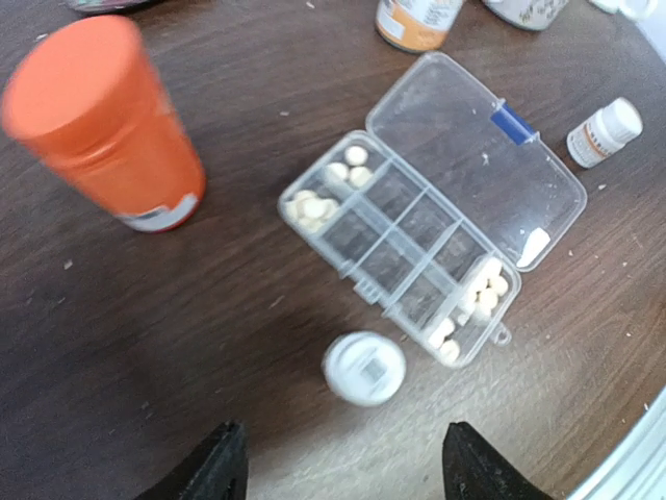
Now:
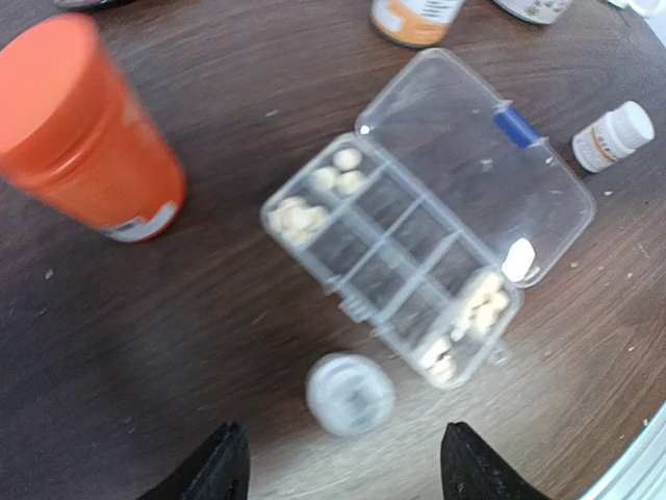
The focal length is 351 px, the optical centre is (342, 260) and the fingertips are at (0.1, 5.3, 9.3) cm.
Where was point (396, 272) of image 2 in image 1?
[405, 258]
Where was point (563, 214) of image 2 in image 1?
[558, 204]
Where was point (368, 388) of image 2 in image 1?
[383, 357]
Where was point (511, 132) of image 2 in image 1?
[508, 129]
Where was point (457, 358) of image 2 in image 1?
[463, 339]
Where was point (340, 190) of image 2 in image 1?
[351, 183]
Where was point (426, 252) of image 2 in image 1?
[431, 240]
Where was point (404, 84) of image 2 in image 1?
[407, 86]
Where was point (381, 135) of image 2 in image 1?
[388, 133]
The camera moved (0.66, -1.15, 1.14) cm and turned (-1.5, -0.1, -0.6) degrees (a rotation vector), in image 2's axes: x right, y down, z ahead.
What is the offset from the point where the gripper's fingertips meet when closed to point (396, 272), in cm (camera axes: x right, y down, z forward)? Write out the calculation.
Match in image 1: (405, 258)
Lens distortion: small
Without the rotation = (405, 258) rotated by (1.5, 0.1, 0.6) degrees = (406, 249)
Shift in y = 249 − 272 = -23 px
Pixels from centre = 249 − 260 = -11 px
Depth = (focal length × move down − pixels from centre × move ahead) ÷ shift = (351 × (-1.15) − (-11) × 1.14) ÷ (-23) = (-403.65 − (-12.54)) ÷ (-23) = -391.11 ÷ (-23) = 17.0 cm
Right of the camera = (x − centre x) × depth ÷ focal length = (396 − 342) × 17.0 ÷ 351 = 2.6 cm
Down from the camera = (y − centre y) × depth ÷ focal length = (272 − 260) × 17.0 ÷ 351 = 0.6 cm
Offset = (right, down, depth) − fingertips = (2.6, 0.6, 17.0) − (0.1, 5.3, 9.3) = (2.5, -4.7, 7.7) cm
Is that point where the fingertips would close? no
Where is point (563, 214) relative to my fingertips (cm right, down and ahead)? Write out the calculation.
Match in image 1: (558, 204)
Lens distortion: too large to triangulate
Estimated depth ≈ 17.0 cm
Right of the camera ≈ 12.5 cm
Down from the camera ≈ -2.6 cm
Offset = (right, down, depth) − fingertips = (12.5, -2.6, 17.0) − (0.1, 5.3, 9.3) = (12.4, -7.9, 7.7) cm
Is that point where the fingertips would close? no
